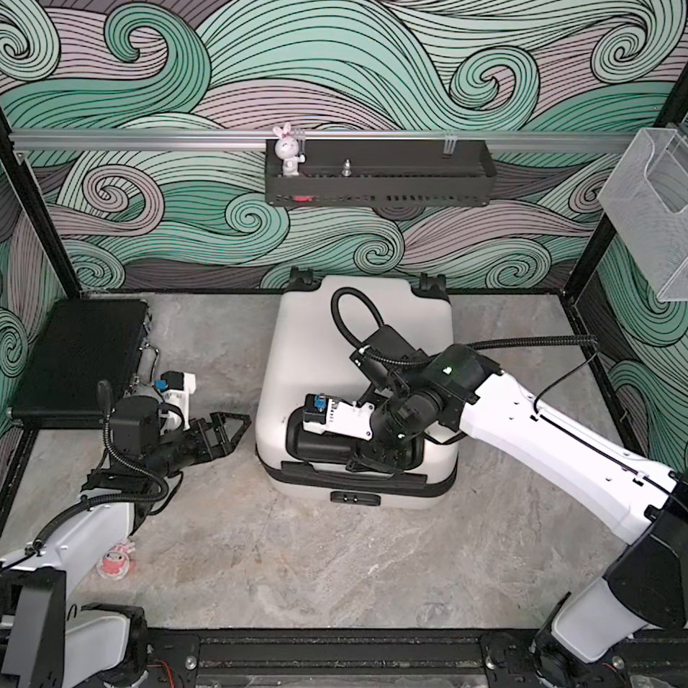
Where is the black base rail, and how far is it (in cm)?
(213, 658), 76.2 cm
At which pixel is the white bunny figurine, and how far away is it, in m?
(286, 147), 0.896 m
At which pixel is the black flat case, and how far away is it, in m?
(83, 364), 1.067 m
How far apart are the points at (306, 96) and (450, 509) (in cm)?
75.8
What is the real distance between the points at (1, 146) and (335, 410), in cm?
79.8
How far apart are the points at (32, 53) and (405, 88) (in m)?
0.635
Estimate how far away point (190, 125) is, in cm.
96.2
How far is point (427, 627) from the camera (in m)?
0.784
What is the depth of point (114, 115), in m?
0.952
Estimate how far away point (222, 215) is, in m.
1.132
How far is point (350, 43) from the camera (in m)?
0.859
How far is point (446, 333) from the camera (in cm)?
88.9
